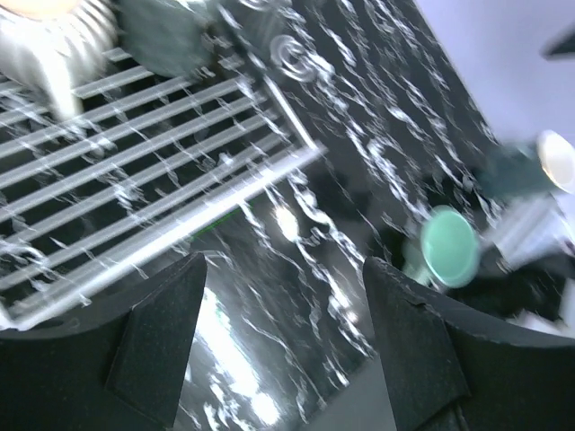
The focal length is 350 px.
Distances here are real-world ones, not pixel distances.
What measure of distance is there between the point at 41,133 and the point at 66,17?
5.09 inches

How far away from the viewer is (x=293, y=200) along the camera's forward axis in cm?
42.5

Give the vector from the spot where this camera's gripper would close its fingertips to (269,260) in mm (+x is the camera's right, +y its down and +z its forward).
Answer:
(-20, 28, 248)

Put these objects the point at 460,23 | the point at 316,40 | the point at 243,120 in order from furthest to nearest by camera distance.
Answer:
1. the point at 460,23
2. the point at 316,40
3. the point at 243,120

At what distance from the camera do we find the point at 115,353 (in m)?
0.073

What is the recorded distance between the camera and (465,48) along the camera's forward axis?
61.3 centimetres

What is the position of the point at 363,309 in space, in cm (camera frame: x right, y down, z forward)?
(9.2, 11.2, 43.3)

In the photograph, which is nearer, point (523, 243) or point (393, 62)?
point (393, 62)

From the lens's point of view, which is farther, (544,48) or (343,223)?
(544,48)

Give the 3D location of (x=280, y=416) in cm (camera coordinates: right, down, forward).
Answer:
(-0.8, 20.8, 36.7)

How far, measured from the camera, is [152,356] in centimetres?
9.3

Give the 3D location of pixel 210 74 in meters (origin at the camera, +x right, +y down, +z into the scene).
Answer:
(-0.093, -0.172, 0.413)

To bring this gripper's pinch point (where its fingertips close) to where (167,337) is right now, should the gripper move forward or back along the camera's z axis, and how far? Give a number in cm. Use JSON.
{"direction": "back", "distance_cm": 4.5}

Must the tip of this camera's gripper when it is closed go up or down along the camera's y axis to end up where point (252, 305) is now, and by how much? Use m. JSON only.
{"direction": "down", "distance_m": 0.075}

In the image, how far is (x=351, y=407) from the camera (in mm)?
398

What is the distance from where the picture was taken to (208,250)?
37.2 cm

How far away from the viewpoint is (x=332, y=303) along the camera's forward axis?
0.418 m

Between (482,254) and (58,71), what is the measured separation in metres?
0.569

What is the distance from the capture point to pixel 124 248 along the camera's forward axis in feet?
1.113

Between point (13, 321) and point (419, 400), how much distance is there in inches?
10.84

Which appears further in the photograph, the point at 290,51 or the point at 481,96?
the point at 481,96

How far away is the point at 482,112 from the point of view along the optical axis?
613 millimetres

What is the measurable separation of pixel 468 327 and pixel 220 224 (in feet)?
1.080

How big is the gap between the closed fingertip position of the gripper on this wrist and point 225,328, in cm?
24.2

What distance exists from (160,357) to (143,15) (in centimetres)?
28.9

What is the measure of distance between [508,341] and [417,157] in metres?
0.502

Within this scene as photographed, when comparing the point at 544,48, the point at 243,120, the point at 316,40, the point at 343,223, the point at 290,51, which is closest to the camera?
the point at 290,51
